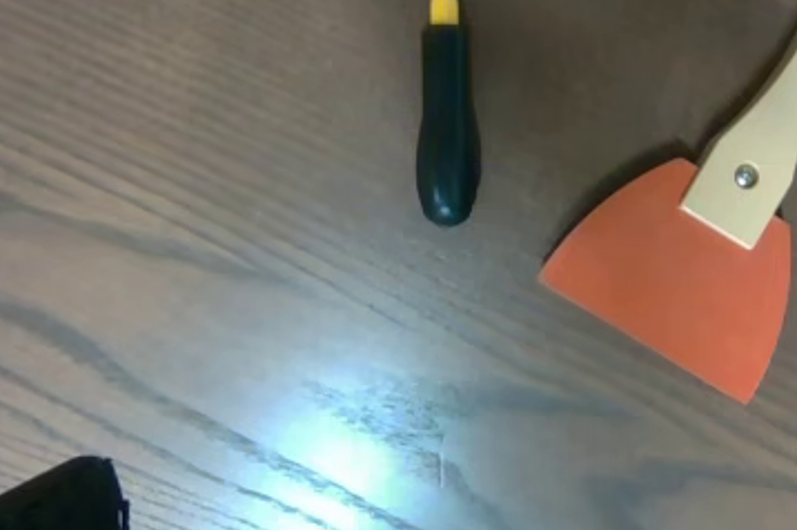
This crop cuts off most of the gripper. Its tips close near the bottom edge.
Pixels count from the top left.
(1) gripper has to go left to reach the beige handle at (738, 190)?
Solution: no
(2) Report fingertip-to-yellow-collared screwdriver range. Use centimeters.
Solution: 19.1 cm
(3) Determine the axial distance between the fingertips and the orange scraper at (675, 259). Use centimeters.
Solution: 18.1 cm
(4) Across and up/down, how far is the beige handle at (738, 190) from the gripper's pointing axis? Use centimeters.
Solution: 10.0 cm right / 3.1 cm down
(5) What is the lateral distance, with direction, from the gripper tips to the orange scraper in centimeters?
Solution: 7.6 cm right
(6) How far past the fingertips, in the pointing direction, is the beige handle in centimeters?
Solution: 19.1 cm
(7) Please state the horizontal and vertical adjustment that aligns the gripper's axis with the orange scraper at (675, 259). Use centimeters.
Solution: 7.6 cm right / 5.6 cm down
